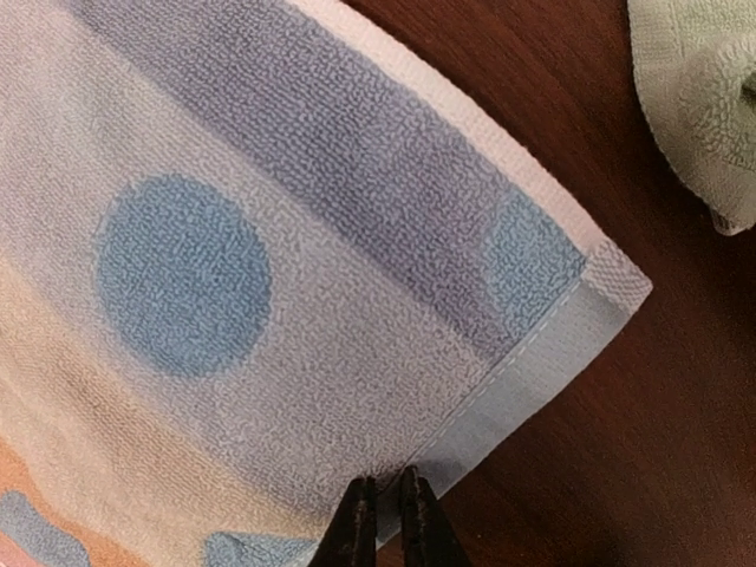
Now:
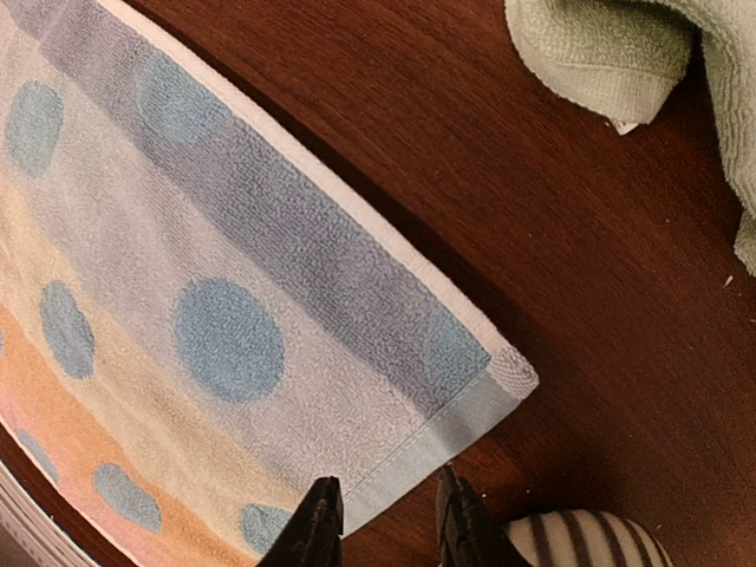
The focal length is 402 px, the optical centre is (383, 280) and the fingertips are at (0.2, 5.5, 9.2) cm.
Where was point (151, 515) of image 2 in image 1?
[77, 560]
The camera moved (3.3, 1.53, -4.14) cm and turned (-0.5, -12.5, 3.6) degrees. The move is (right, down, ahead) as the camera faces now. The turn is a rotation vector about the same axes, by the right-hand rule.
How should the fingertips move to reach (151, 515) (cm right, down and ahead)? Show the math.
Match in image 1: (77, 560)
Lens distortion: too large to triangulate
Estimated depth ≈ 16.2 cm
Right of the camera ≈ -12.3 cm
Down from the camera ≈ 12.4 cm
From the fingertips = (right, down, depth) − fingertips = (-12.3, 12.4, 16.2) − (0.2, 5.5, 9.2) = (-12.5, 6.9, 7.0) cm
Is that point where the fingertips would close? no
